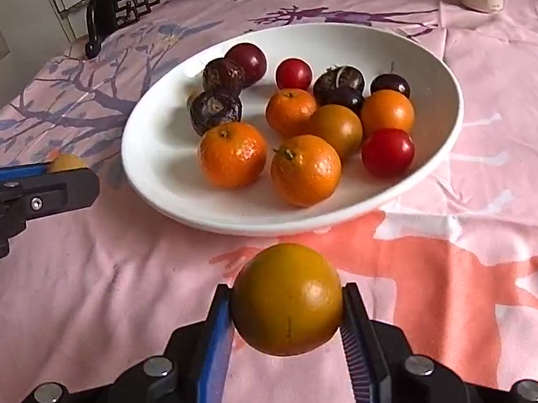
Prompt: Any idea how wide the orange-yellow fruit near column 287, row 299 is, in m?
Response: ~0.03 meters

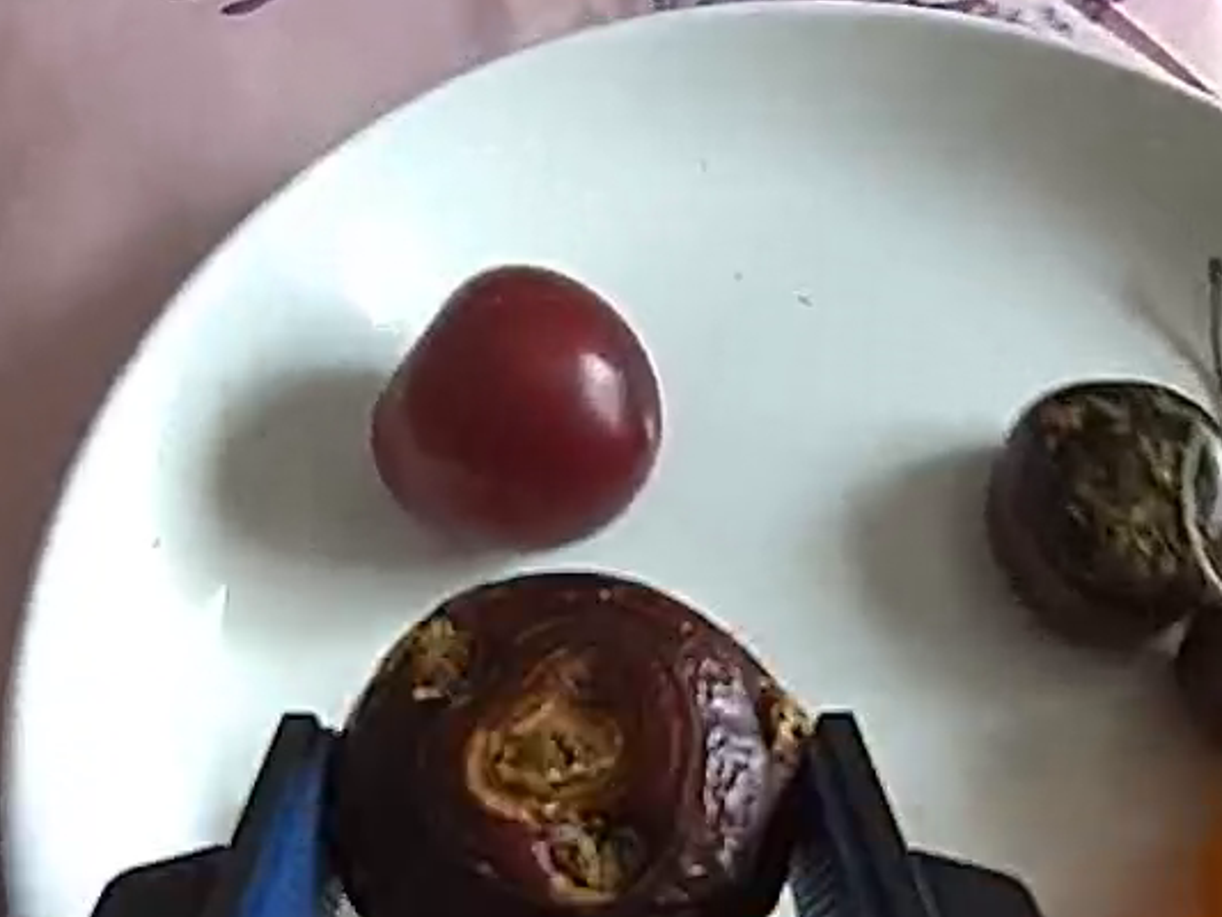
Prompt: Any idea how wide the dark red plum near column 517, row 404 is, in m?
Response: ~0.04 meters

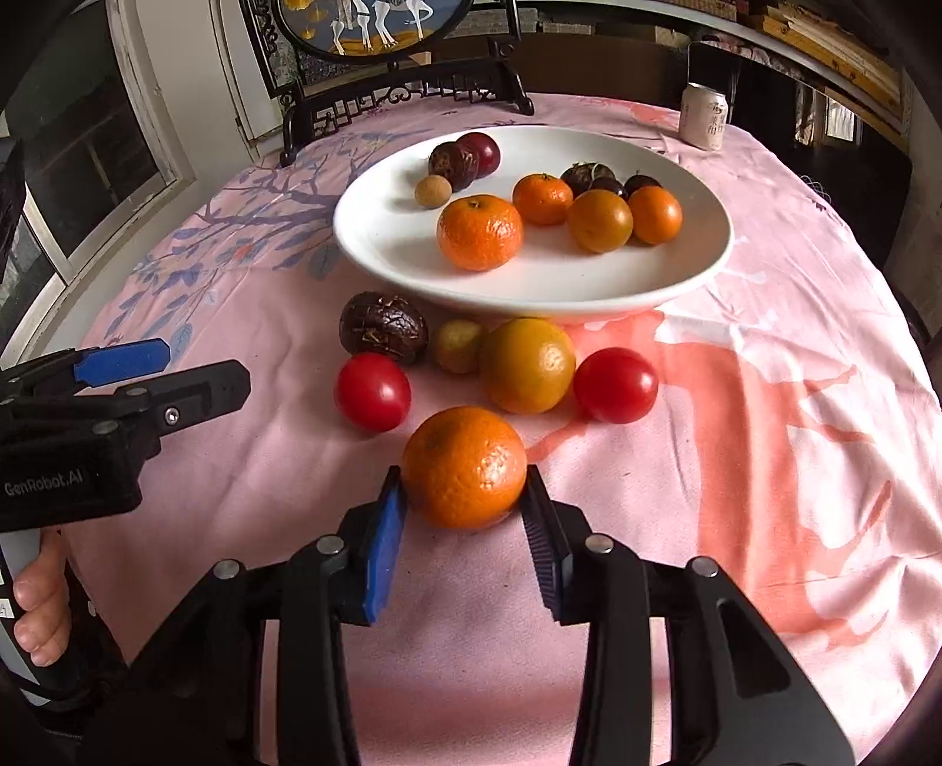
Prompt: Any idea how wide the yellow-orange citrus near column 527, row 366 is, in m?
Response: ~0.04 meters

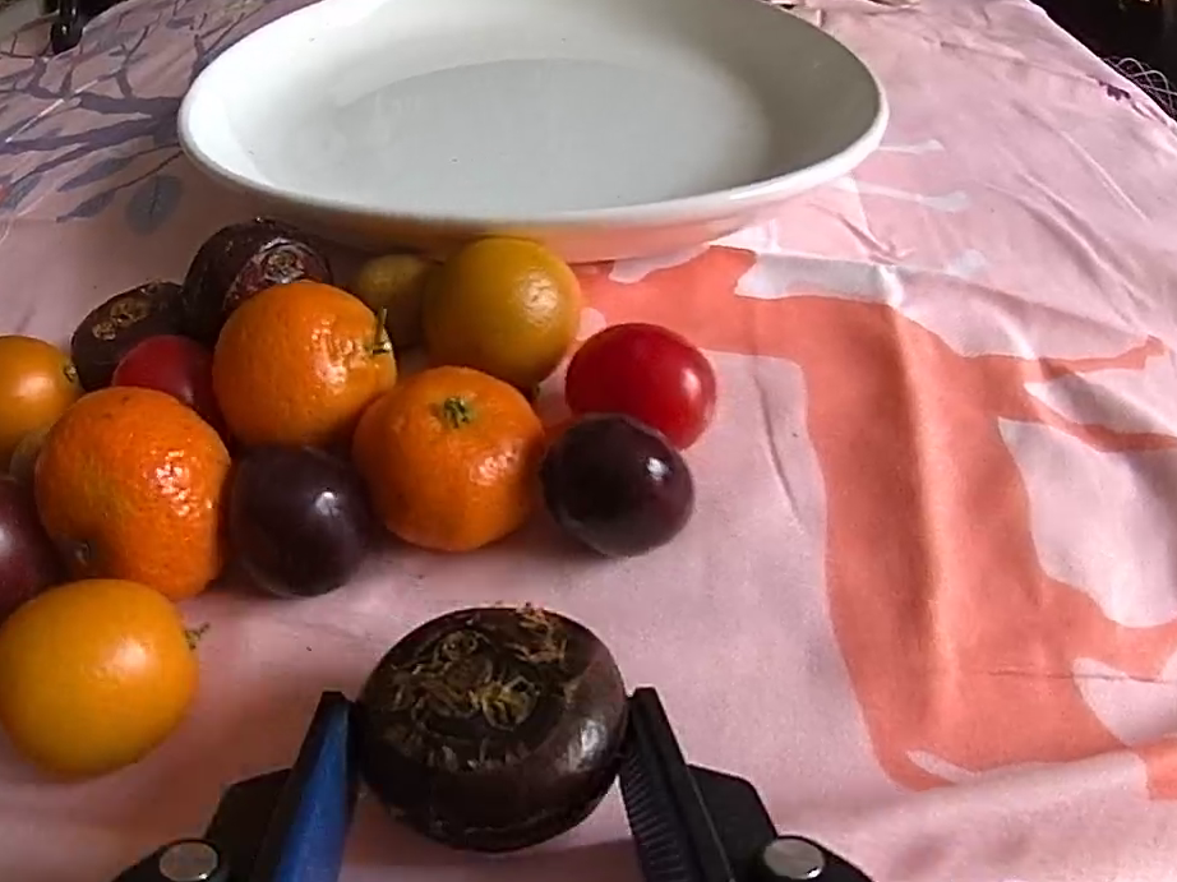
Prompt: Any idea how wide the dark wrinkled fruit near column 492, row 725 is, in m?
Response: ~0.04 meters

